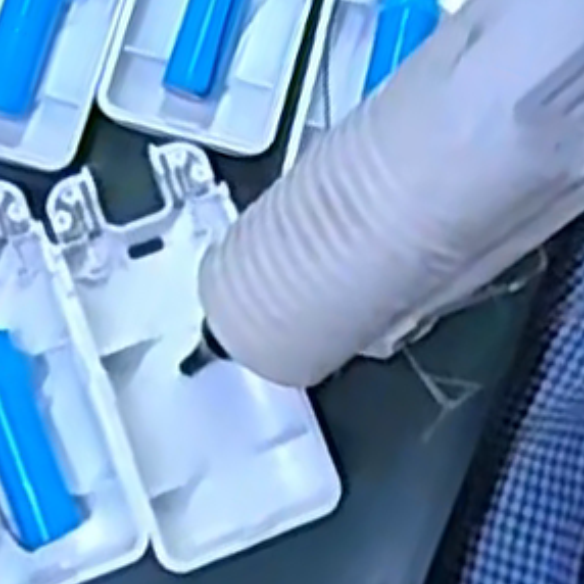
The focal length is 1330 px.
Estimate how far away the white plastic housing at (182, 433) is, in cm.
31.3
